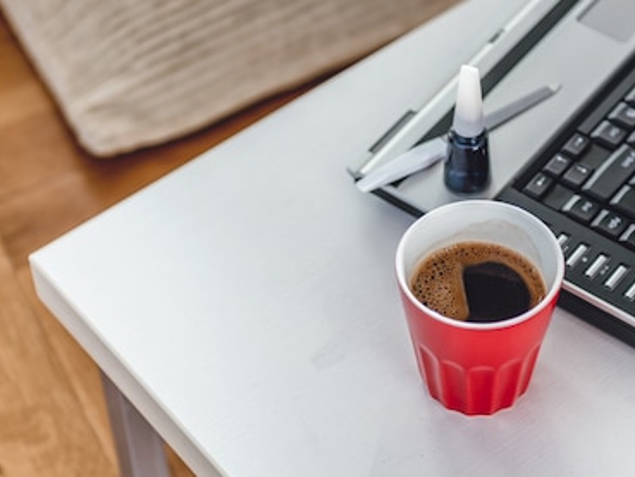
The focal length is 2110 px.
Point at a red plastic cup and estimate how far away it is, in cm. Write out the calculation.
Pixel: (479, 345)
Edges: (474, 414), (484, 200)
Apparent size = sqrt((484 - 474)**2 + (414 - 200)**2) = 214 px
Real size ~ 9.9 cm
Distance = focal length * real size / apparent size = 2110 * 9.9 / 214 = 97.6 cm
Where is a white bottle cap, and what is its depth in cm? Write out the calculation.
Pixel: (468, 104)
Edges: (468, 136), (470, 66)
Apparent size = sqrt((470 - 468)**2 + (136 - 66)**2) = 70 px
Real size ~ 3.4 cm
Distance = focal length * real size / apparent size = 2110 * 3.4 / 70 = 102.5 cm
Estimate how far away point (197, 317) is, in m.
1.07
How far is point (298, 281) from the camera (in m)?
1.08
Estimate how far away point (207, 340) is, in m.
1.06
